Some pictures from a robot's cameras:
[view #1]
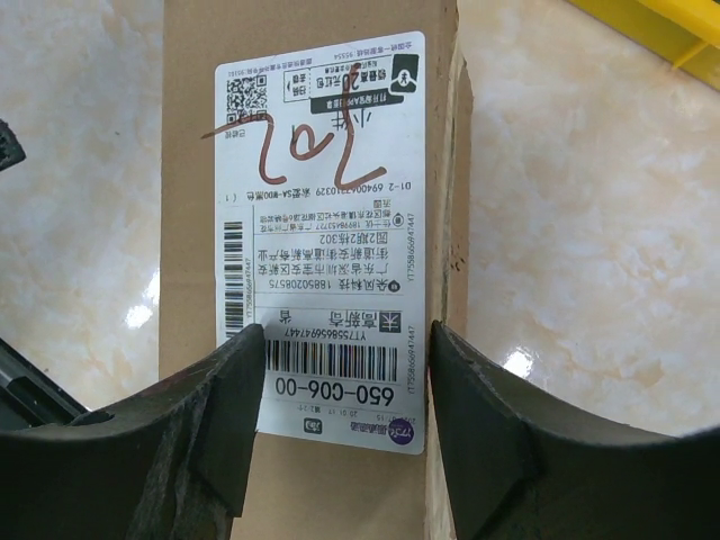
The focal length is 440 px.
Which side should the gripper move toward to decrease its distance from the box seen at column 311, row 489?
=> Left
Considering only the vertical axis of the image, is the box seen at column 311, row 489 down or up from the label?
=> Down
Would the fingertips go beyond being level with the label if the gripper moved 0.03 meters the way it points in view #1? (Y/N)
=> N
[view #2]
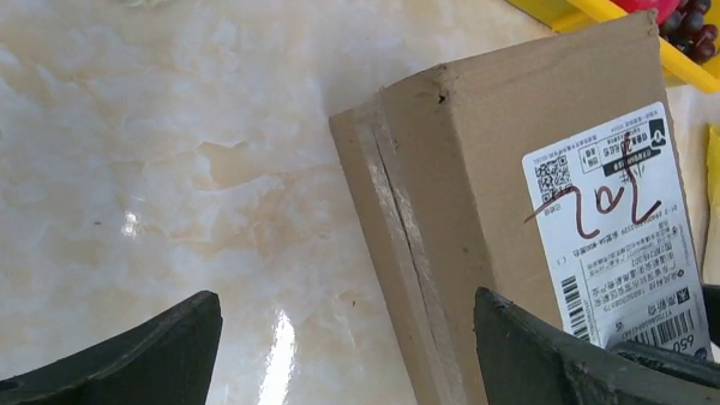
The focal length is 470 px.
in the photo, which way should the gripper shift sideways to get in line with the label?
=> Right
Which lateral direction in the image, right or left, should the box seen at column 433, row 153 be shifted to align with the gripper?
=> Left
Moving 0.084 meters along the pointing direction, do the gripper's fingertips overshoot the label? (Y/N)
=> Y
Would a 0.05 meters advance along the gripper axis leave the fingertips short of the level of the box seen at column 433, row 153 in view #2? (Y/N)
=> Y
